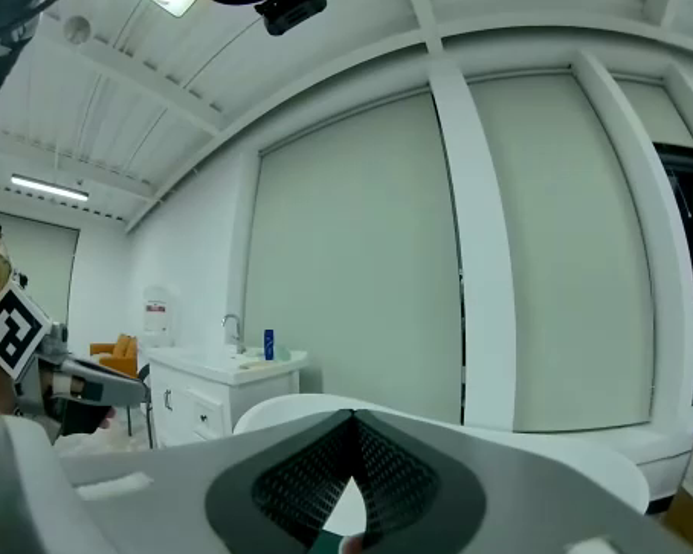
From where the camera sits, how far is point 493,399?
0.740 m

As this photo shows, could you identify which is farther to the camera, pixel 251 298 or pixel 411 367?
pixel 251 298

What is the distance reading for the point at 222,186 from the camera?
1953 millimetres

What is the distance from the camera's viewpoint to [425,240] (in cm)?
116.7

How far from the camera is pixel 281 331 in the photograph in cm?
149.6

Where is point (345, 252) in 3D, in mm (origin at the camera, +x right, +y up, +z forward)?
(-5, 146, 1375)

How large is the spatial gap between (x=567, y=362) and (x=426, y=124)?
59.88 inches

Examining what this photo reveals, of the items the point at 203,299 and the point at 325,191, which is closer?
the point at 325,191

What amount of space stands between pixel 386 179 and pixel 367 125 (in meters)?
0.511

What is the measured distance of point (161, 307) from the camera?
1977 mm

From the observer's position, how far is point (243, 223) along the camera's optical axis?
5.958 ft

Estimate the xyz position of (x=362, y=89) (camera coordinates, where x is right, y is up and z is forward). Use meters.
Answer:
(0.095, 1.318, 1.394)

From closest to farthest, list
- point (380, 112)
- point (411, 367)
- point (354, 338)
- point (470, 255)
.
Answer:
1. point (470, 255)
2. point (411, 367)
3. point (354, 338)
4. point (380, 112)

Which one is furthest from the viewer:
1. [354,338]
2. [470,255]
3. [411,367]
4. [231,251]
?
[231,251]

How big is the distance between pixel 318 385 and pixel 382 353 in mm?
461

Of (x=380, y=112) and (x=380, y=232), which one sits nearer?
(x=380, y=232)

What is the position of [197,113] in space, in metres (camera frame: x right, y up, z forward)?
(-1.314, 1.461, 1.650)

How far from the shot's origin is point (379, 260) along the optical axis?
1.265 meters

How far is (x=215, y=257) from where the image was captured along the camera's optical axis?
1781 mm

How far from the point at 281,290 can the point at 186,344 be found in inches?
46.15

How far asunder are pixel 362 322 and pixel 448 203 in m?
0.794

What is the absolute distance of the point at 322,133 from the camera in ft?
5.505

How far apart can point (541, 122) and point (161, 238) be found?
12.630ft
